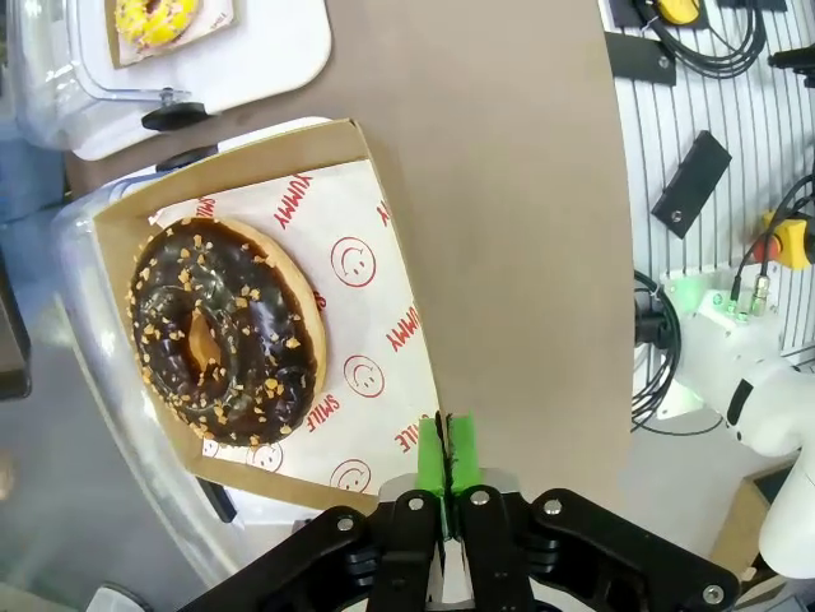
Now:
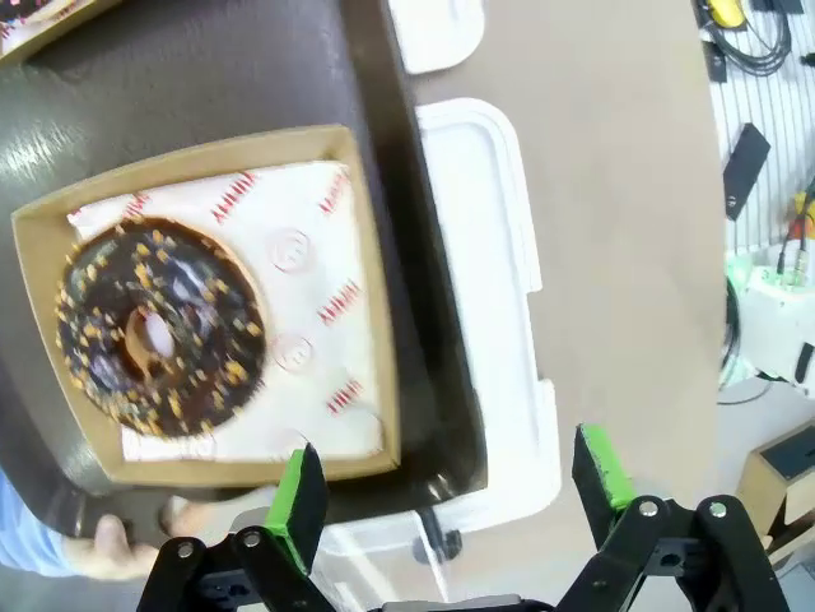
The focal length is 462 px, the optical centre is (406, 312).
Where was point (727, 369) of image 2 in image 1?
[668, 398]
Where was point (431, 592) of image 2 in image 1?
hidden
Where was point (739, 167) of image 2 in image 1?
[689, 179]
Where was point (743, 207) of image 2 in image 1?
[692, 223]
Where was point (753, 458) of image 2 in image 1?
[745, 486]
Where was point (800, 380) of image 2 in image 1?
[733, 421]
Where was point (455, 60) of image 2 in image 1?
[302, 83]
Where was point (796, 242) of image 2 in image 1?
[757, 266]
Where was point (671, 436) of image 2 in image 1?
[572, 464]
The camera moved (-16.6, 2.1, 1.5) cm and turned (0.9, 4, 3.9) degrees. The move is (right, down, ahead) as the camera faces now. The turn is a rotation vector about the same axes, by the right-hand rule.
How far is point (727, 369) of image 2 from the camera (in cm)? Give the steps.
Match in image 1: (668, 398)
Lens distortion: too large to triangulate
Depth by eye ≈ 63.4 cm
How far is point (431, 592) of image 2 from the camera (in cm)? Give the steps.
Match in image 1: hidden, so can't triangulate
Depth by eye ≈ 56.6 cm
